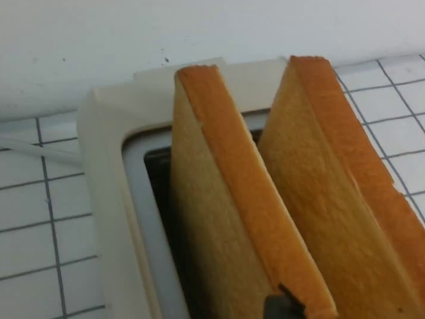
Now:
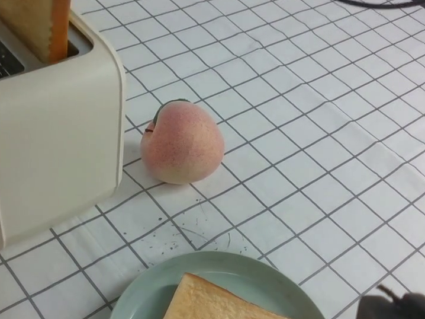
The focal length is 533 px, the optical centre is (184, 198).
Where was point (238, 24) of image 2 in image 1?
out of view
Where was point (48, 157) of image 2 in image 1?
out of view
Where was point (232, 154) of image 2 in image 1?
out of view
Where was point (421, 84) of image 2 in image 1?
out of view
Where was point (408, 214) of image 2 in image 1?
out of view
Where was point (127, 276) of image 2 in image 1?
out of view
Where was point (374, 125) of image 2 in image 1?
out of view
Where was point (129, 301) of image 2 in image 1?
out of view
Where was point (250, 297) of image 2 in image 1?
out of view
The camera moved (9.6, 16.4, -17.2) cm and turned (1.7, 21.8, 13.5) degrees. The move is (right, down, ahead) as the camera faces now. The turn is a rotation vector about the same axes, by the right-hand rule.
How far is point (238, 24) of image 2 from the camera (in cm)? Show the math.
In image 1: out of view, so can't triangulate
Estimated depth ≈ 77.9 cm
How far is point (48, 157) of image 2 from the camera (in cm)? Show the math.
In image 1: out of view, so can't triangulate
Estimated depth ≈ 38.2 cm
